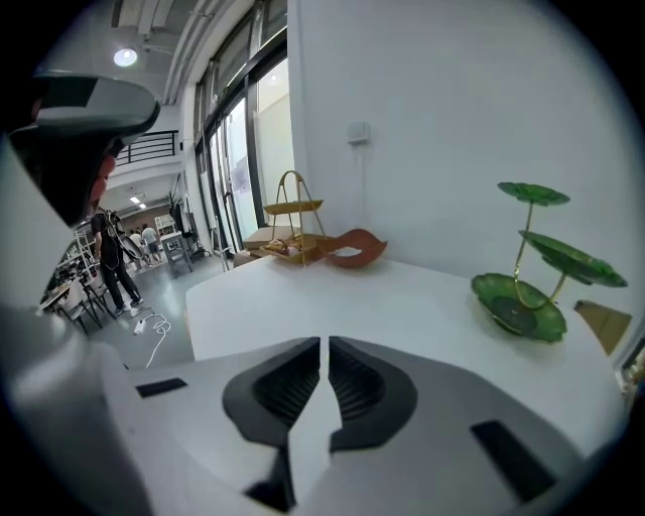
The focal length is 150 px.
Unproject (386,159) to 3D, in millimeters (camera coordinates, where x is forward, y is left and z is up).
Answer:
(504, -245, 391)

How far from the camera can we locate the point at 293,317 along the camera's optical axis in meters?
0.306

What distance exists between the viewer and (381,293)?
0.354m

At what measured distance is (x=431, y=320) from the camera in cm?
25.1

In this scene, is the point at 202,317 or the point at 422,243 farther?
the point at 422,243

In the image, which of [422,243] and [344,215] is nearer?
[422,243]

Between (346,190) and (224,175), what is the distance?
220.6 centimetres

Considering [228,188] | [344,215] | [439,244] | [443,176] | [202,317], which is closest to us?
[202,317]

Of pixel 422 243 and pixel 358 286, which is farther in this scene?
pixel 422 243

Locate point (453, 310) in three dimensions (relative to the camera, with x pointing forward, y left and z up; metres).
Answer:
(0.262, -0.281, -0.109)

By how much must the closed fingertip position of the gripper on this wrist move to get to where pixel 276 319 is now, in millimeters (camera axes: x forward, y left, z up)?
(196, 91, -73)

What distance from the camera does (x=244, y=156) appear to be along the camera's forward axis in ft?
4.869

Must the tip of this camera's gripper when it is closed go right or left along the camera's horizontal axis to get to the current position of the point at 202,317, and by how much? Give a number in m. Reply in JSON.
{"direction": "left", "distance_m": 0.293}

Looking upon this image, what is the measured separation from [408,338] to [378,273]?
0.788ft

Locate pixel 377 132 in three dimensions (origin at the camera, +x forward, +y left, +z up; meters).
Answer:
(0.478, -0.213, 0.504)

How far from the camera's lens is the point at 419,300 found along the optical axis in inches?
12.26

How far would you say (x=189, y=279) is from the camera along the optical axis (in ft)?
6.939

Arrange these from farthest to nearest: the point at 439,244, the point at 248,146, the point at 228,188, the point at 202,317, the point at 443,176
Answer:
the point at 228,188 > the point at 248,146 > the point at 439,244 > the point at 443,176 > the point at 202,317

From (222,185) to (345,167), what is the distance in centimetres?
227.1

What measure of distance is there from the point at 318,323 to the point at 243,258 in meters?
0.764

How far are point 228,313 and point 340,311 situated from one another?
0.265 meters

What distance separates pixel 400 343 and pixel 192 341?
0.402m

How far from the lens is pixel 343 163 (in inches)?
24.18

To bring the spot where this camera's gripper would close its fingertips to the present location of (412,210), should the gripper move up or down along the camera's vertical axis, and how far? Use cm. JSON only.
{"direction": "up", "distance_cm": 24.4}

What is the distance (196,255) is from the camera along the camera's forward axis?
2.918 m

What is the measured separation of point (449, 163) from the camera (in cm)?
37.6

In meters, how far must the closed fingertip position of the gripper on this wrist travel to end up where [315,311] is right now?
0.221
